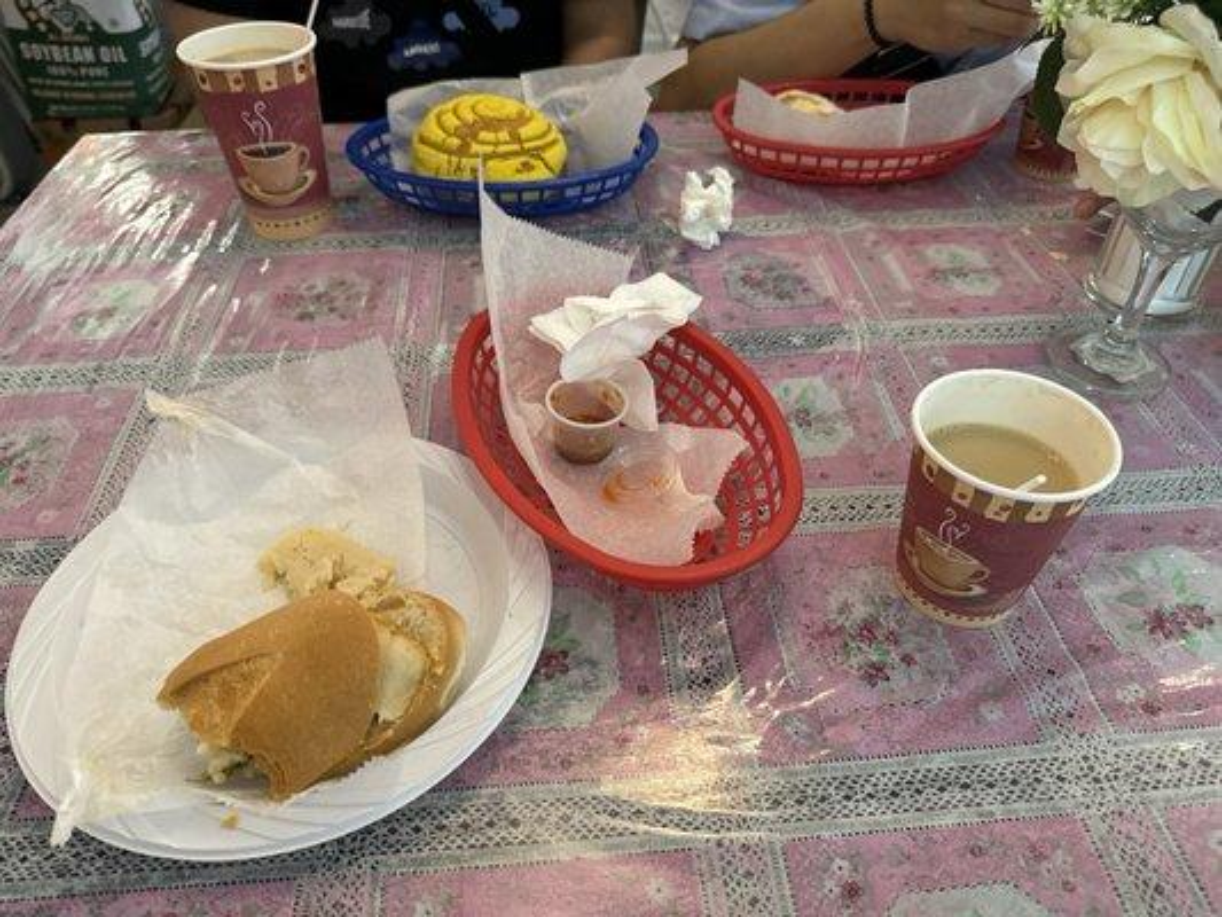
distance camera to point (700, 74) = 106.9 cm
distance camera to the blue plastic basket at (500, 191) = 77.3 cm
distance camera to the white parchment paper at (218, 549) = 55.5 cm
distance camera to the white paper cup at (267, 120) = 73.7 cm
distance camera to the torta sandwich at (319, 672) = 46.5 cm
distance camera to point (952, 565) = 52.1 cm
